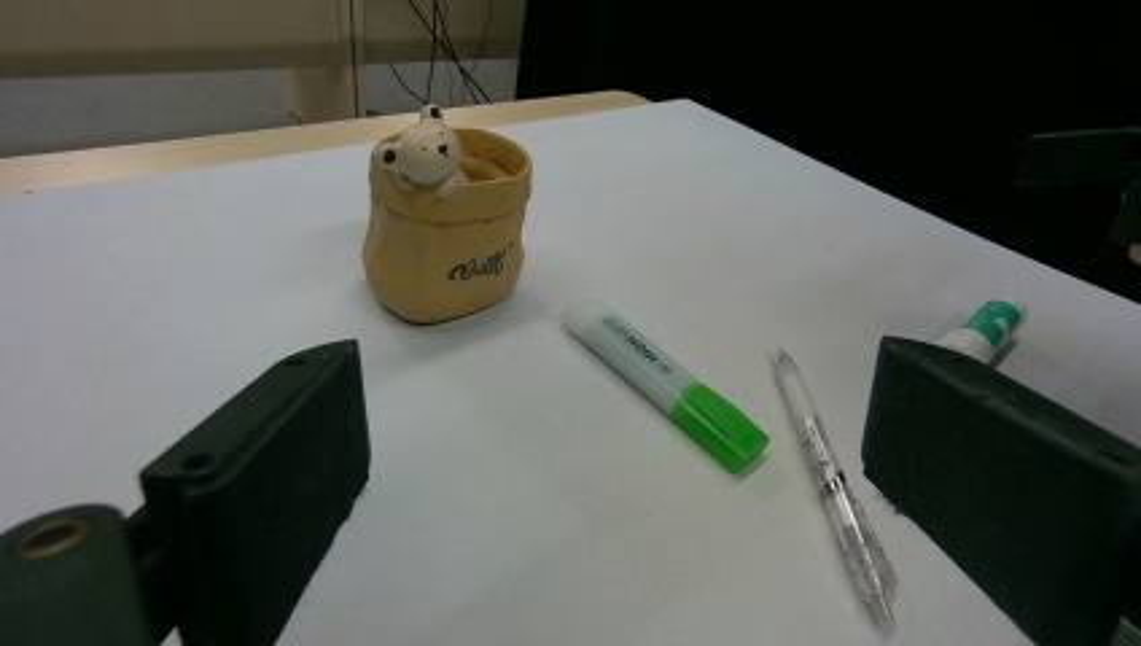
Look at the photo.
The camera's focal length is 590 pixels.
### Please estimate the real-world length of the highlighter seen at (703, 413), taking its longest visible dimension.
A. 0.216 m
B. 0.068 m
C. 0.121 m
C.

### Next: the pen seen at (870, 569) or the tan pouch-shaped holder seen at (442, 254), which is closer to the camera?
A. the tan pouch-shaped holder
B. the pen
B.

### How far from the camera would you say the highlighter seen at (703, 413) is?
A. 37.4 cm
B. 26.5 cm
B.

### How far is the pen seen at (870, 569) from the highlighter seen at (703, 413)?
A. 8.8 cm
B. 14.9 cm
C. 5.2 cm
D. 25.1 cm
A.

